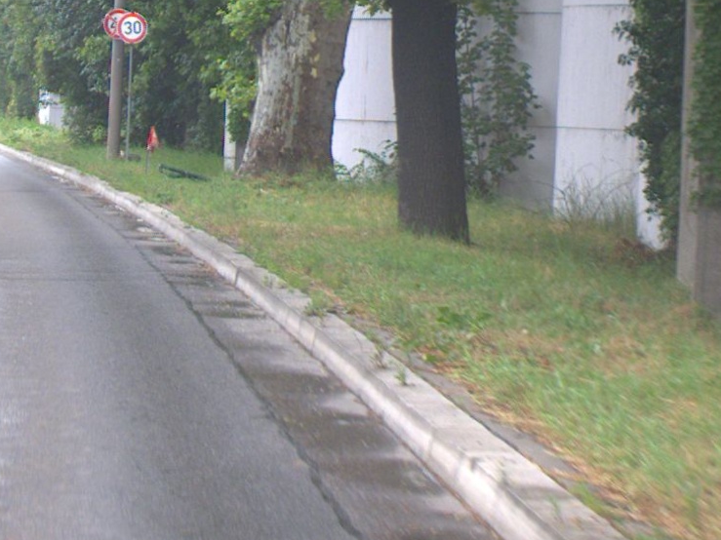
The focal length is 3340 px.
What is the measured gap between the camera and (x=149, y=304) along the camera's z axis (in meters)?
23.4

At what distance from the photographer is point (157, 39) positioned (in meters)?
63.6

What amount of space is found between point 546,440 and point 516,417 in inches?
35.0

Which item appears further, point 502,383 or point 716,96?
point 716,96

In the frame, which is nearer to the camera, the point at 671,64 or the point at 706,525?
the point at 706,525

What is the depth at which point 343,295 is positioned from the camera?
21.6 meters

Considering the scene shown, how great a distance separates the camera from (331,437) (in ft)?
48.6

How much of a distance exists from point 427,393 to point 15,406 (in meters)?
1.99

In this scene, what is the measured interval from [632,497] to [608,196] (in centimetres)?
2588

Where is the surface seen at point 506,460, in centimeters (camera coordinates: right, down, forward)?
(54, 71, 1262)

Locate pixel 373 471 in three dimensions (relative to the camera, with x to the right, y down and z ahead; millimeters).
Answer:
(49, 803, 13509)

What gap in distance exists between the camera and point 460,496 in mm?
12856

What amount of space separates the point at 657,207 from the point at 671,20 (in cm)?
466

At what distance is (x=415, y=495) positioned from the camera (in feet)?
42.0

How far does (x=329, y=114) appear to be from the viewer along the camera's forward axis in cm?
4519

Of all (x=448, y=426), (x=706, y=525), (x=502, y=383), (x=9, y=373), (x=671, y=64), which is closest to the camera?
(x=706, y=525)

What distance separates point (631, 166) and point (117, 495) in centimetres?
2878

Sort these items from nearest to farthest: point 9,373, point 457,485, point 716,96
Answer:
point 457,485, point 9,373, point 716,96

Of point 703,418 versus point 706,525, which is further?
point 703,418

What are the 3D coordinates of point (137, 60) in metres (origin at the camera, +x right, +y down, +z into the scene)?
(-4.93, -4.59, 73.90)

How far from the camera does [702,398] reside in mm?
15331

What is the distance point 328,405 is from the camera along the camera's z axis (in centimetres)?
1622

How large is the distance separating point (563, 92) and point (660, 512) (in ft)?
110
